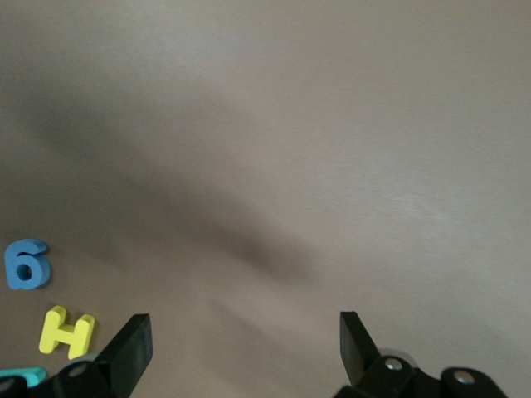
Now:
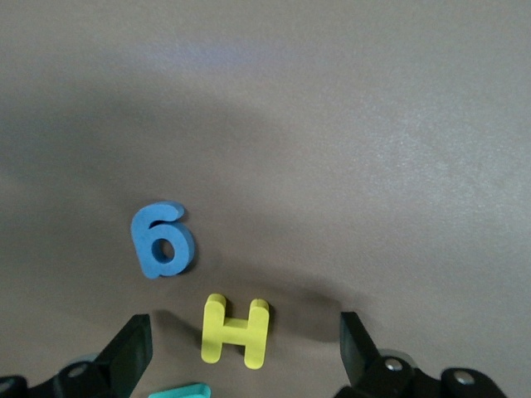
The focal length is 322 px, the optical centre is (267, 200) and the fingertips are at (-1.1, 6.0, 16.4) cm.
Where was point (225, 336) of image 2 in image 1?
[57, 336]
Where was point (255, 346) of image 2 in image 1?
[76, 346]
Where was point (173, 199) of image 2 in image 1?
[40, 238]
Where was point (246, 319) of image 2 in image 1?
[74, 327]
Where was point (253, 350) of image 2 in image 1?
[75, 348]
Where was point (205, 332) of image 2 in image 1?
[44, 331]
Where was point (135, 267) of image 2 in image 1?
[3, 280]
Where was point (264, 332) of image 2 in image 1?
[83, 338]
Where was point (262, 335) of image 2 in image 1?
[82, 339]
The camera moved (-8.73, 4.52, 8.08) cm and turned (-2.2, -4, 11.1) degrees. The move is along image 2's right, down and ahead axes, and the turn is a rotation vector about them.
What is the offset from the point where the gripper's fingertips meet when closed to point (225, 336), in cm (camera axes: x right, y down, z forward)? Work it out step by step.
Same point in image 1: (57, 336)
Lens distortion: small
With the camera's turn undone = (57, 336) rotated by (2.2, 4, -11.1) degrees = (118, 350)
Shift in x = 118 − 225 = -107 px
Pixels from centre = 118 − 267 = -149 px
Depth = (focal length × move right − pixels from centre × move ahead) / shift = (322 × (-8.73) − (-149) × 8.08) / (-107) = (-2811.06 − (-1203.92)) / (-107) = -1607.14 / (-107) = 15.0 cm
Right of the camera = (x − centre x) × depth / focal length = (225 − 267) × 15.0 / 322 = -2.0 cm
Down from the camera = (y − centre y) × depth / focal length = (336 − 200) × 15.0 / 322 = 6.3 cm
Offset = (right, down, depth) − fingertips = (-2.0, 6.3, 15.0) − (-1.1, 6.0, 16.4) = (-0.9, 0.3, -1.4) cm
If I closed now, would that point be between the fingertips? yes
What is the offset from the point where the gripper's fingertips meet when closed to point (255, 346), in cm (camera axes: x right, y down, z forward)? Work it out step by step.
Same point in image 1: (76, 346)
Lens distortion: small
With the camera's turn undone = (76, 346) rotated by (2.2, 4, -11.1) degrees = (137, 357)
Shift in x = 137 − 255 = -118 px
Pixels from centre = 137 − 267 = -130 px
Depth = (focal length × move right − pixels from centre × move ahead) / shift = (322 × (-8.73) − (-130) × 8.08) / (-118) = (-2811.06 − (-1050.4)) / (-118) = -1760.66 / (-118) = 14.9 cm
Right of the camera = (x − centre x) × depth / focal length = (255 − 267) × 14.9 / 322 = -0.6 cm
Down from the camera = (y − centre y) × depth / focal length = (346 − 200) × 14.9 / 322 = 6.8 cm
Offset = (right, down, depth) − fingertips = (-0.6, 6.8, 14.9) − (-1.1, 6.0, 16.4) = (0.5, 0.8, -1.5) cm
If I closed now, would that point be between the fingertips? yes
